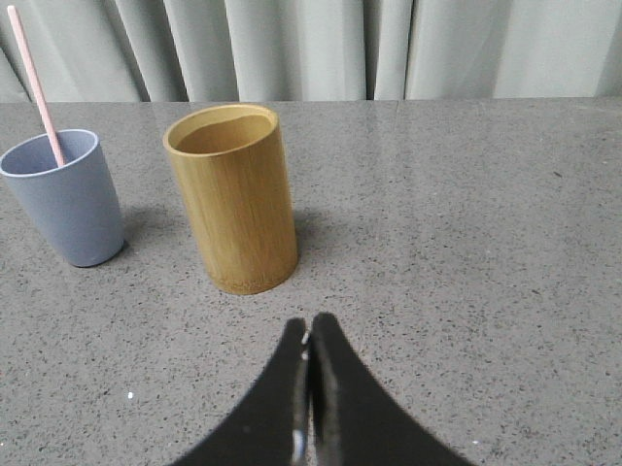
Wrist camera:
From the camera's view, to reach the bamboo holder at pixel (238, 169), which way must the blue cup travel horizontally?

right

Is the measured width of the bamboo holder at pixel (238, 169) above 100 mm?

No.

